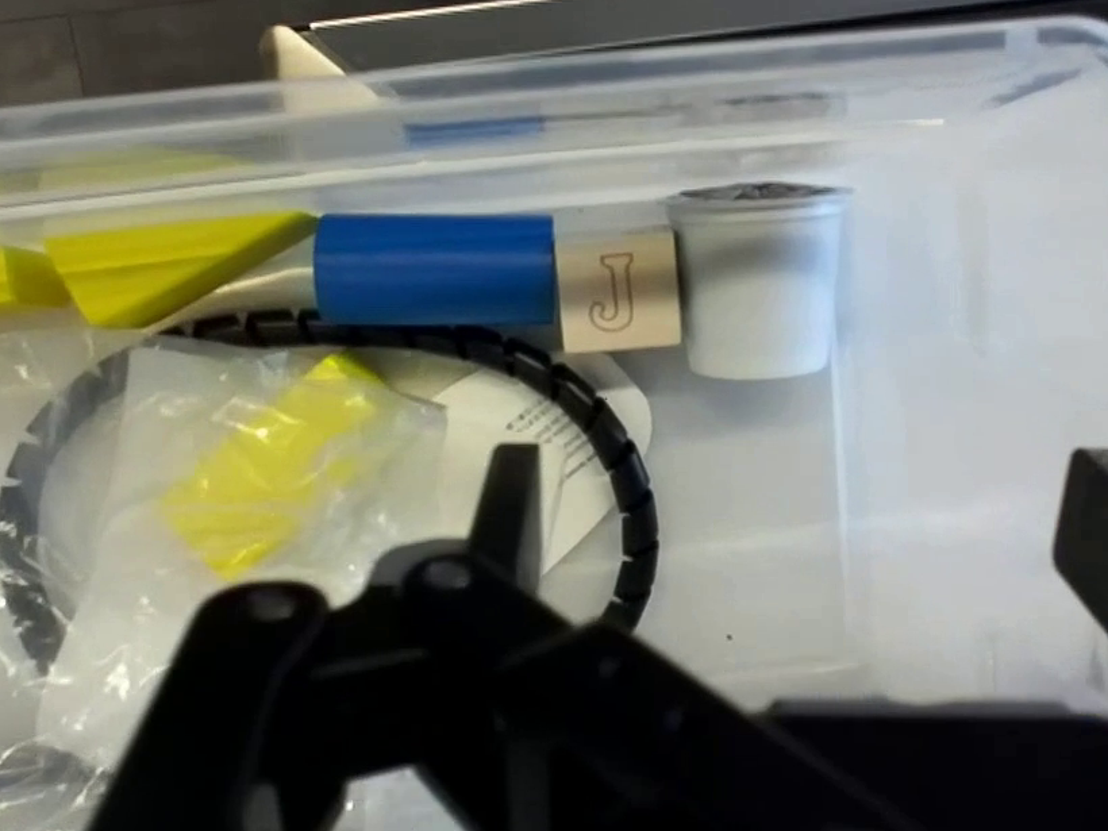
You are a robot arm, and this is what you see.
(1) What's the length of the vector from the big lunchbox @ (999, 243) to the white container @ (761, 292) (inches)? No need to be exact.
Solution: 3
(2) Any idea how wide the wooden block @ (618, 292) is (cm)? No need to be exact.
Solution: 3
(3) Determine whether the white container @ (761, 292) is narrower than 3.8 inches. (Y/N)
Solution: Y.
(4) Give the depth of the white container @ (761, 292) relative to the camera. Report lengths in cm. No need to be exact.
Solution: 27
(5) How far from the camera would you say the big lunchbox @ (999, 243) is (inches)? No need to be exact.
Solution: 11
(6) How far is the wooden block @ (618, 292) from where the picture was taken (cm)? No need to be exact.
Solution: 26
